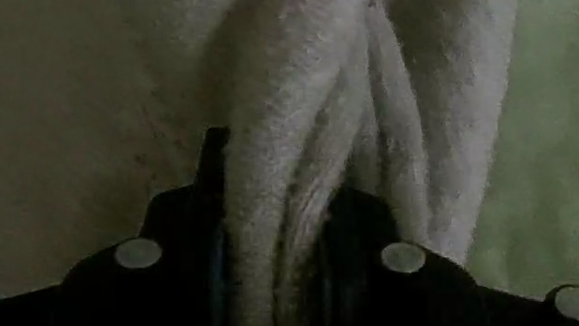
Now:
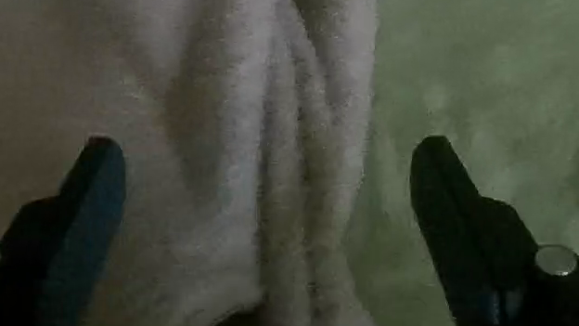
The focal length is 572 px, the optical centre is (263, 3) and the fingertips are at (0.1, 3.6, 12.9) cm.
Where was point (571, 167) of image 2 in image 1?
out of view
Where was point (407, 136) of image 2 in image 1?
[528, 254]
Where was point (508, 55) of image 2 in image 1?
out of view
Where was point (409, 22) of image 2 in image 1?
[552, 94]
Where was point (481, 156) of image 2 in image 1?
out of view
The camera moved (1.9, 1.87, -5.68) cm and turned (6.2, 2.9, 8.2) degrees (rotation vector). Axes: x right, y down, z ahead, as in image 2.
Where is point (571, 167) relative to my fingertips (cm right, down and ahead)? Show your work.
Match in image 1: out of view, so can't triangulate
Depth by eye: about 12.1 cm
Right of the camera: about 7.5 cm
Down from the camera: about 4.0 cm
Offset = (right, down, depth) - fingertips = (7.5, 4.0, 12.1) - (0.1, 3.6, 12.9) = (7.4, 0.4, -0.8) cm
Between the fingers? no
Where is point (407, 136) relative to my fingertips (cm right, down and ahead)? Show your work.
Match in image 1: (528, 254)
Lens distortion: too large to triangulate
Depth by eye: about 16.0 cm
Right of the camera: about 4.2 cm
Down from the camera: about 3.9 cm
Offset = (right, down, depth) - fingertips = (4.2, 3.9, 16.0) - (0.1, 3.6, 12.9) = (4.1, 0.3, 3.1) cm
Between the fingers? no
